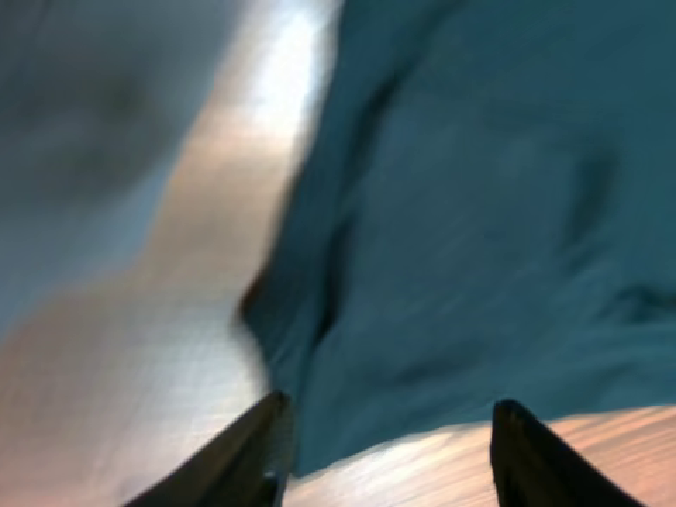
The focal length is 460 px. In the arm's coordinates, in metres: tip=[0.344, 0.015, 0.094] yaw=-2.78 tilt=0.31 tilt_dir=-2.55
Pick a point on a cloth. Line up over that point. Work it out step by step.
Cloth: pixel (561, 244)
Going straight down, the gripper lands at: (316, 243)
Error right in the image ≈ 0.119 m
Error up in the image ≈ -0.012 m
Image right, in the arm's axes = (cos(yaw), sin(yaw)) = (cos(-2.78), sin(-2.78)) = (-0.935, -0.354)
Image up, in the arm's axes = (-sin(yaw), cos(yaw)) = (0.354, -0.935)
Move = error right * image right + error up * image up = 0.119 * (-0.935, -0.354) + (-0.012) * (0.354, -0.935) = (-0.116, -0.031) m
Goal = tip + move = (0.344, 0.015) + (-0.116, -0.031) = (0.228, -0.016) m
Length of the move = sqrt((-0.116)^2 + (-0.031)^2) = 0.120 m
Already lined up (within 0.02 m)? 0.120 >= 0.02, so no
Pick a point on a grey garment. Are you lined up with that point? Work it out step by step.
Grey garment: pixel (79, 78)
Going straight down, the gripper lands at: (316, 243)
Error right in the image ≈ -0.071 m
Error up in the image ≈ 0.064 m
Image right, in the arm's axes = (cos(yaw), sin(yaw)) = (cos(-2.78), sin(-2.78)) = (-0.935, -0.354)
Image up, in the arm's axes = (-sin(yaw), cos(yaw)) = (0.354, -0.935)
Move = error right * image right + error up * image up = -0.071 * (-0.935, -0.354) + 0.064 * (0.354, -0.935) = (0.089, -0.035) m
Goal = tip + move = (0.344, 0.015) + (0.089, -0.035) = (0.433, -0.020) m
Length of the move = sqrt(0.089^2 + (-0.035)^2) = 0.096 m
Lined up (within 0.02 m)? 0.096 >= 0.02, so no
